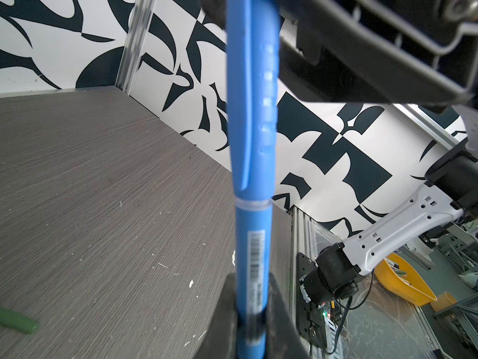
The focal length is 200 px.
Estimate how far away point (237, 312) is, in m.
0.070
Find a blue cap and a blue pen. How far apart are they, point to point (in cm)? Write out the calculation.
Blue cap: at (251, 109), depth ≈ 4.9 cm
Blue pen: at (253, 236), depth ≈ 5.9 cm
Offset across the image ≈ 3.2 cm
Depth offset = 5.9 - 4.9 = 1.0 cm
Total distance = √(offset across the image² + depth offset²) = √(3.2² + 1.0²) = 3.4 cm
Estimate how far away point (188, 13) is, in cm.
58.8
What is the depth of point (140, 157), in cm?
49.3
